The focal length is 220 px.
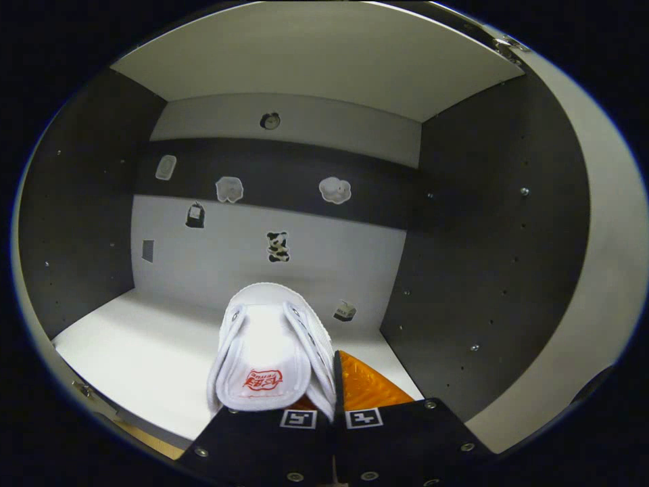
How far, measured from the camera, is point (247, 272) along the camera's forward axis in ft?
1.116

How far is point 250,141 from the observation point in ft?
0.968

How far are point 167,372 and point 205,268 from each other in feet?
0.692

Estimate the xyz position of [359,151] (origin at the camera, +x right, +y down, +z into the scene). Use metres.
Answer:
(0.056, -0.169, 0.319)

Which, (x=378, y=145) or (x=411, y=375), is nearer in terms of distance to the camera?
(x=411, y=375)

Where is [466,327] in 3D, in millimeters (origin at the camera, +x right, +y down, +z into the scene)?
(138, 91, 163)

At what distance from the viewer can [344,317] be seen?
371 millimetres

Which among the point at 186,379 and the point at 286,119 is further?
the point at 286,119

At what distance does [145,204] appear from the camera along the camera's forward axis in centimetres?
27.8

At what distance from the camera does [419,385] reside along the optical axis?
0.192 metres

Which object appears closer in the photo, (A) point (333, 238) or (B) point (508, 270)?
(B) point (508, 270)

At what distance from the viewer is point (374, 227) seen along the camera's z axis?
13.60 inches

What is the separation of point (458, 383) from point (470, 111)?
0.356m

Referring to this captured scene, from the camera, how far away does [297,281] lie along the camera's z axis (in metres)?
0.351

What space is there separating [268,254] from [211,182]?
165 mm

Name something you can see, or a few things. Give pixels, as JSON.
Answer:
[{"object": "white shoe", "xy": [269, 345]}]

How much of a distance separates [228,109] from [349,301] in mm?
434

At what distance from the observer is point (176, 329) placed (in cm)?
25.8
